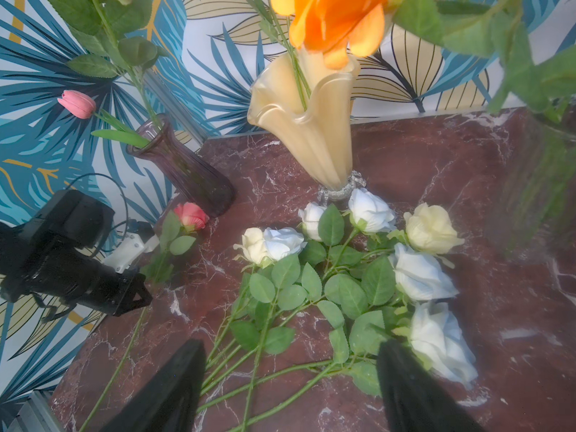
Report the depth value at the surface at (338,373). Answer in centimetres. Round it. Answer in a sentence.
The estimated depth of the surface at (338,373) from the camera is 32 centimetres.
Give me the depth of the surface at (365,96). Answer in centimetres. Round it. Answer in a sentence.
The surface at (365,96) has a depth from the camera of 52 centimetres.
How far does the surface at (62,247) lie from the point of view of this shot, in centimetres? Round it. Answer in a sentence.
The surface at (62,247) appears at a camera distance of 32 centimetres.
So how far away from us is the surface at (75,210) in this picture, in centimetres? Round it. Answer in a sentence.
The surface at (75,210) has a depth from the camera of 33 centimetres.
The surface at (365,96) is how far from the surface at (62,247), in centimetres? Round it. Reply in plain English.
Straight-line distance, the surface at (62,247) to the surface at (365,96): 58 centimetres.
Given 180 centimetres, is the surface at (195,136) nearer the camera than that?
yes
